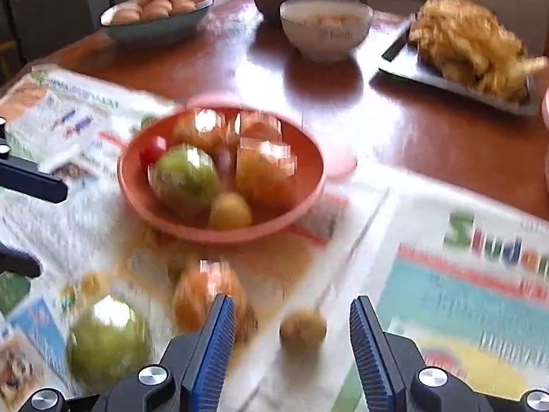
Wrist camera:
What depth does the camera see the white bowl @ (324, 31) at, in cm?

Roughly 37.3 centimeters

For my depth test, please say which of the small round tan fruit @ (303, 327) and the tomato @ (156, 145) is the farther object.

The tomato

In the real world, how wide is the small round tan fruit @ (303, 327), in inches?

Roughly 0.9 inches

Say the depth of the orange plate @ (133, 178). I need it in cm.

Roughly 24.7 centimeters

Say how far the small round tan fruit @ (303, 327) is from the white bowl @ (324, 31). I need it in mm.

Roughly 328 millimeters

